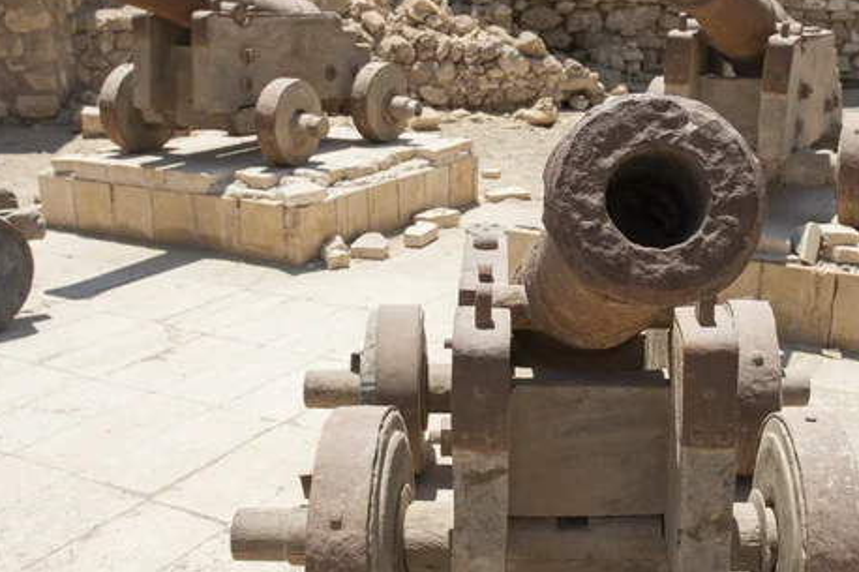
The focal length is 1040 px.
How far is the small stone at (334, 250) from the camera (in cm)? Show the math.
Edge pixels: (335, 235), (335, 269)
Real size ≈ 23.0 cm
Apparent size = 269 - 235 = 34 px
Depth = focal length × real size / apparent size = 1040 × 23.0 / 34 = 703.5 cm
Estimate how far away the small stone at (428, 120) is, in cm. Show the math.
Edge pixels: (410, 119), (443, 119)
Real size ≈ 33.3 cm
Apparent size = 443 - 410 = 33 px
Depth = focal length × real size / apparent size = 1040 × 33.3 / 33 = 1049.5 cm
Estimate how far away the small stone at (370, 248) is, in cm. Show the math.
Edge pixels: (350, 246), (389, 246)
Real size ≈ 27.5 cm
Apparent size = 389 - 350 = 39 px
Depth = focal length × real size / apparent size = 1040 × 27.5 / 39 = 733.3 cm
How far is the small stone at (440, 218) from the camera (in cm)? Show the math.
Edge pixels: (414, 216), (460, 220)
Real size ≈ 35.5 cm
Apparent size = √((460 - 414)² + (220 - 216)²) = 46 px
Depth = focal length × real size / apparent size = 1040 × 35.5 / 46 = 802.6 cm
